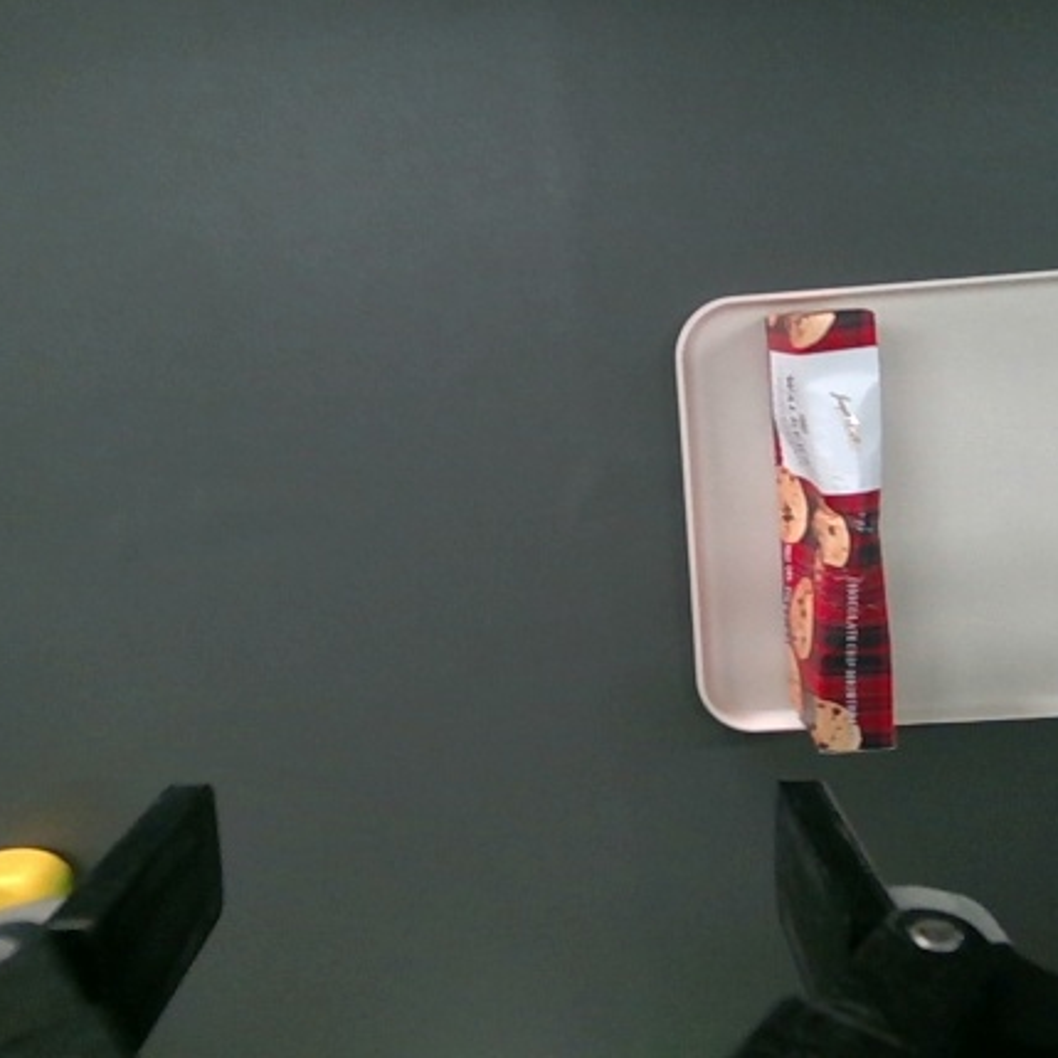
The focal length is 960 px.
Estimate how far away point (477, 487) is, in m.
0.579
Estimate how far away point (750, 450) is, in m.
0.558
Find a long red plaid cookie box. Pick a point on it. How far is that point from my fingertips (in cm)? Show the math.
Where the fingertips would meet: pixel (488, 785), depth ≈ 16.3 cm
Long red plaid cookie box: pixel (824, 356), depth ≈ 46.6 cm
Forward = object depth - fingertip depth = 46.6 - 16.3 = 30.3 cm
Right of the fingertips ≈ 14.2 cm
Down from the fingertips ≈ -11.2 cm
Straight-line distance = √(forward² + right² + down²) = √(30.3² + 14.2² + (-11.2)²) = 35.3 cm
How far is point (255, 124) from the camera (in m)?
0.558
